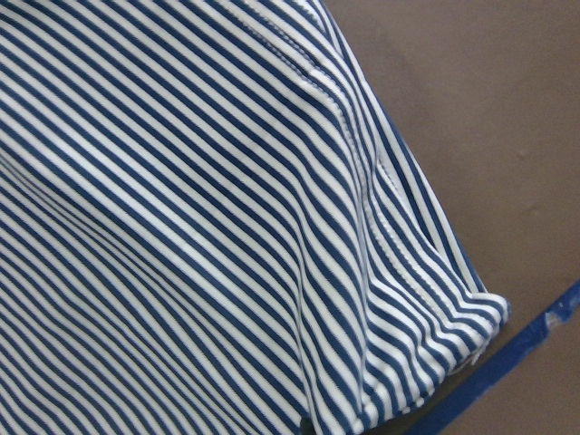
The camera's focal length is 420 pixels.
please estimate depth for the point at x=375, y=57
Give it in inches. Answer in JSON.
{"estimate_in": 7.0}

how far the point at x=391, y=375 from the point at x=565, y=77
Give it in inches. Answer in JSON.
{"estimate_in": 5.5}

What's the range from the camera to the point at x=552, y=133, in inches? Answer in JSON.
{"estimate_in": 6.8}

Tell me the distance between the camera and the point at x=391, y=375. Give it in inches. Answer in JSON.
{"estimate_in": 6.3}

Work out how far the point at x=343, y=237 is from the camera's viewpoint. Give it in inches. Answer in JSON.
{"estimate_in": 6.3}

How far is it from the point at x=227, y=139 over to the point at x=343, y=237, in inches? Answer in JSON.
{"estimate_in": 2.5}

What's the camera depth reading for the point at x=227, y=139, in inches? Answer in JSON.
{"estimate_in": 6.9}

